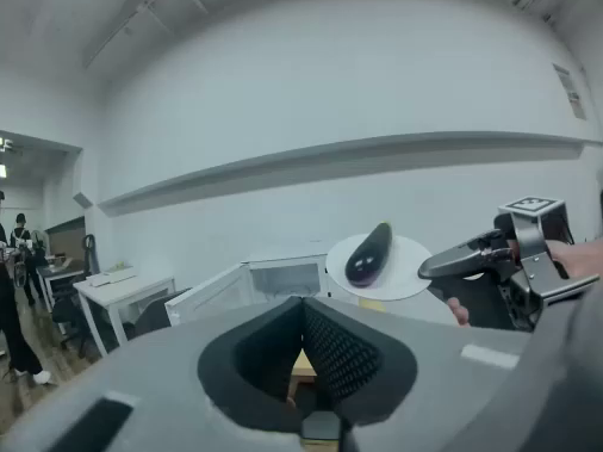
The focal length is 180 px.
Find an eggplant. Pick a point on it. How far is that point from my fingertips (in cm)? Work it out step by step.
Where the fingertips would meet: pixel (315, 294), depth ≈ 11.0 cm
Eggplant: pixel (367, 261), depth ≈ 21.9 cm
Forward = object depth - fingertip depth = 21.9 - 11.0 = 10.9 cm
Right of the fingertips ≈ 7.5 cm
Down from the fingertips ≈ 1.1 cm
Distance = √(forward² + right² + down²) = √(10.9² + 7.5² + 1.1²) = 13.3 cm
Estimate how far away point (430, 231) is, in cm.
94.1
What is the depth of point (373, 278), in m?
0.217
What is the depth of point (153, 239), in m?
1.276
